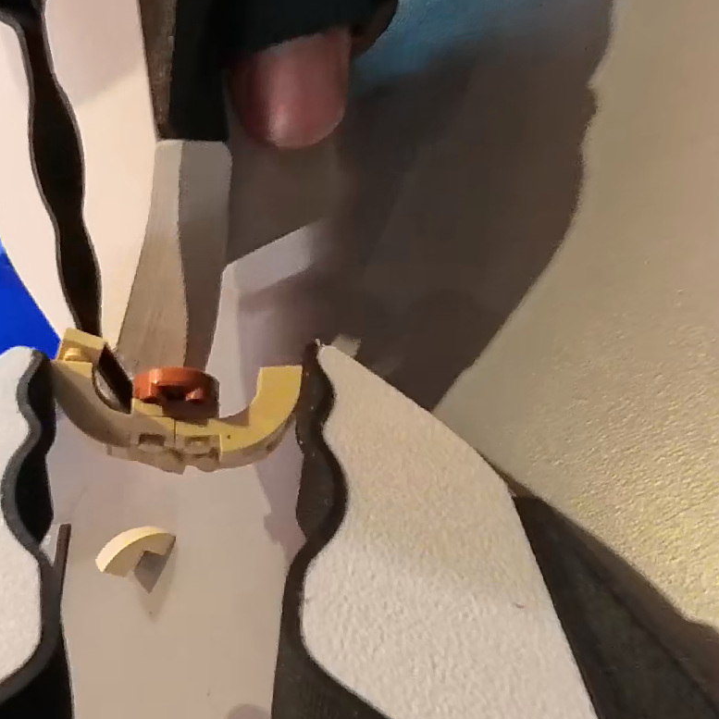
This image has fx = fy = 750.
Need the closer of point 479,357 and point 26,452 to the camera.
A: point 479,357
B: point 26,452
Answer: B
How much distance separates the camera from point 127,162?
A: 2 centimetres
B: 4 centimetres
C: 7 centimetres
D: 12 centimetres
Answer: D
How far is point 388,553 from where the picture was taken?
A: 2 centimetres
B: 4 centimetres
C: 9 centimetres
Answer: C
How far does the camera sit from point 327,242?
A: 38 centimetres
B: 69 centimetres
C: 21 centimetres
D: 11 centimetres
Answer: C
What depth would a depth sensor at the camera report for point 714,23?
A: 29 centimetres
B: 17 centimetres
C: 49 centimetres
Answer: B
